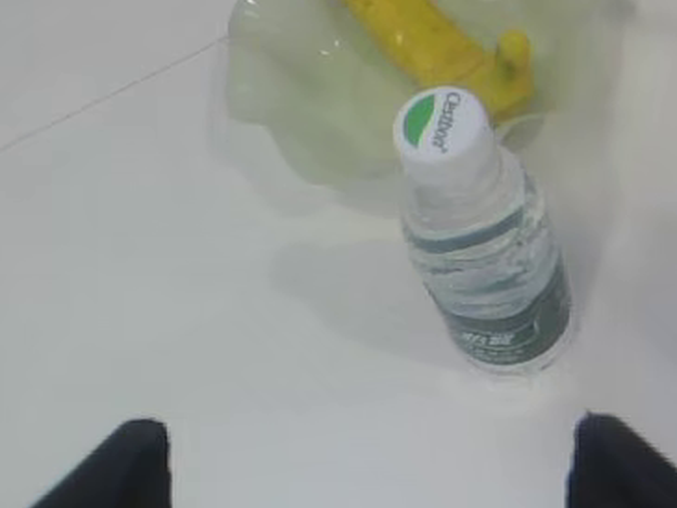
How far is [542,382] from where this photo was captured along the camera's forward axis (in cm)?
43.5

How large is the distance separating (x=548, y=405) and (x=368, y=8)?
24.8 centimetres

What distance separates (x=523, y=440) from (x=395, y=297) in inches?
3.99

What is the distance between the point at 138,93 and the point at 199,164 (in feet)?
0.275

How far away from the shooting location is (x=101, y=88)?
0.627 metres

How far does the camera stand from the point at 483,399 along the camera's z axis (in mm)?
440

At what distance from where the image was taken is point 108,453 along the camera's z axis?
0.107 m

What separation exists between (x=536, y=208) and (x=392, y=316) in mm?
149

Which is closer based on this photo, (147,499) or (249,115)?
(147,499)

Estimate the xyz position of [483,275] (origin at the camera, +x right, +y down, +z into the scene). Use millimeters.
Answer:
(55, 8, 347)

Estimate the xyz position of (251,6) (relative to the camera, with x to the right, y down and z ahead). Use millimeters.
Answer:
(-52, -147, 542)

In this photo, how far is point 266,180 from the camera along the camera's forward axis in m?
0.545

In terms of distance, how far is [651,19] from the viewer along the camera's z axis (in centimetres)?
51.5

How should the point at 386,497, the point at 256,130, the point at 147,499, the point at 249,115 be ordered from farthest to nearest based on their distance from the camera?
the point at 256,130, the point at 249,115, the point at 386,497, the point at 147,499

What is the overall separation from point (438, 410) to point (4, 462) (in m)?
0.244

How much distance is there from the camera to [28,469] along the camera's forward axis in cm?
50.2

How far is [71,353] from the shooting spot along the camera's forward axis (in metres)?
0.530

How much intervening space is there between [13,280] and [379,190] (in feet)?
0.773

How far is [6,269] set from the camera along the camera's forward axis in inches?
22.63

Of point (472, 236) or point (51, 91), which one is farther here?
point (51, 91)

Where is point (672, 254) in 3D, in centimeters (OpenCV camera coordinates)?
(16.4, 0.0, 44.6)

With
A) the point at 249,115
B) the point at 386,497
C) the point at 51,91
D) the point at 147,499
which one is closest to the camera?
the point at 147,499
